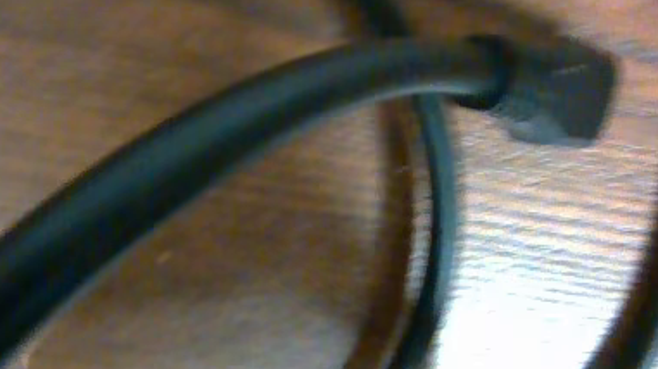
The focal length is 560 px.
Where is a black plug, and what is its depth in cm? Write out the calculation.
Location: (550, 102)
Edges: (530, 142), (546, 45)
Apparent size = sqrt((546 - 530)**2 + (142 - 45)**2) = 98 px
True size ~ 1.7 cm
Distance = focal length * true size / apparent size = 560 * 1.7 / 98 = 9.7 cm
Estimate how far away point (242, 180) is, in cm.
9.7
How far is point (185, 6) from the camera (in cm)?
9.0
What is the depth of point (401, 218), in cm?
10.1
